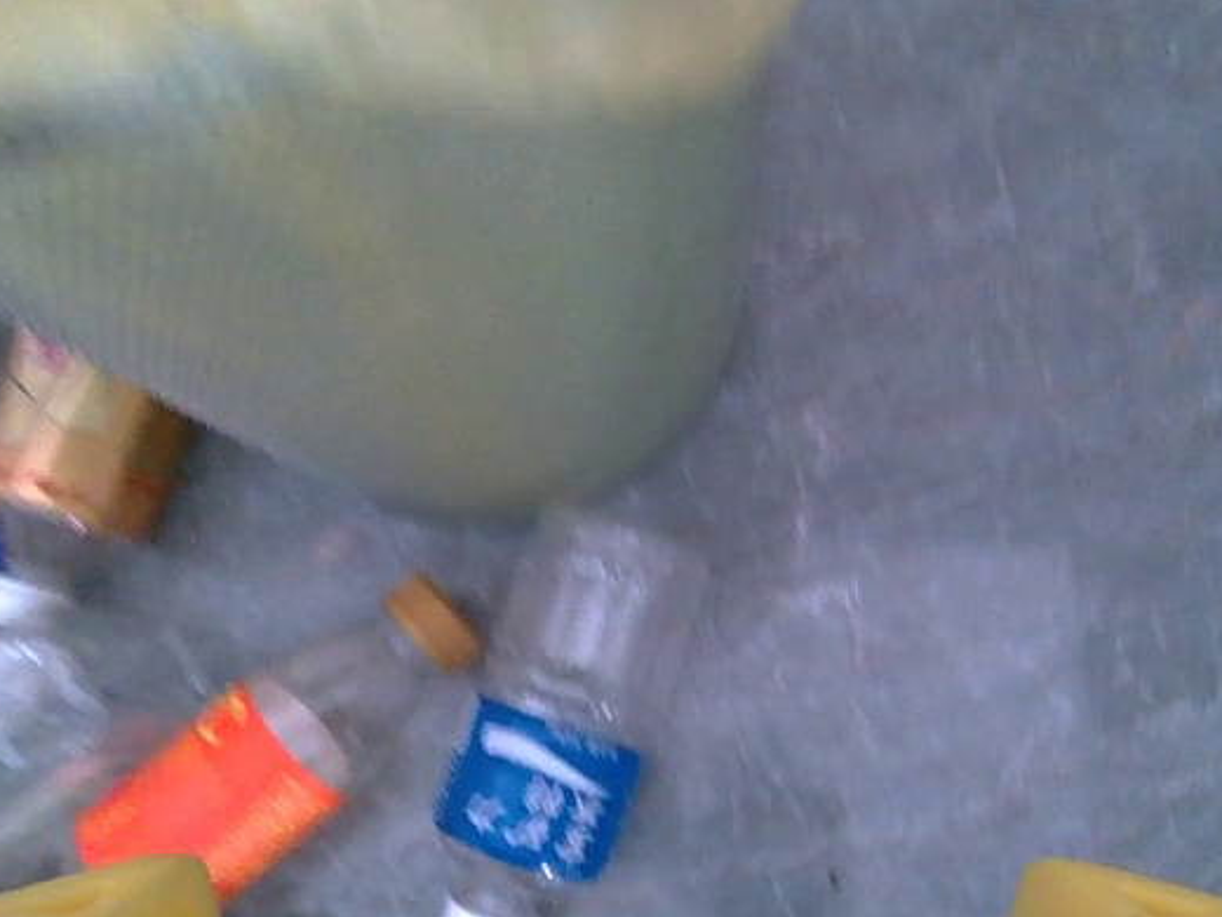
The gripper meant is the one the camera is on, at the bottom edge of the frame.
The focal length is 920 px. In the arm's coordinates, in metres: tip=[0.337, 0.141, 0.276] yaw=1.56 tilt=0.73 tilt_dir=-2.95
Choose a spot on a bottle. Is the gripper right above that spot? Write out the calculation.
Bottle: at (605, 596)
Going straight down, the gripper lands at: (738, 825)
Error right in the picture ≈ -0.040 m
Error up in the picture ≈ 0.077 m
Picture right, in the arm's axes = (cos(yaw), sin(yaw)) = (cos(1.56), sin(1.56)) = (0.011, 1.000)
Picture up, in the arm's axes = (-sin(yaw), cos(yaw)) = (-1.000, 0.011)
Move = error right × picture right + error up × picture up = -0.040 × (0.011, 1.000) + 0.077 × (-1.000, 0.011) = (-0.077, -0.039) m
Target = tip + move = (0.337, 0.141) + (-0.077, -0.039) = (0.260, 0.102) m
Distance to move = √((-0.077)² + (-0.039)²) = 0.086 m
Lined up (within 0.02 m)? 0.086 ≥ 0.02, so no
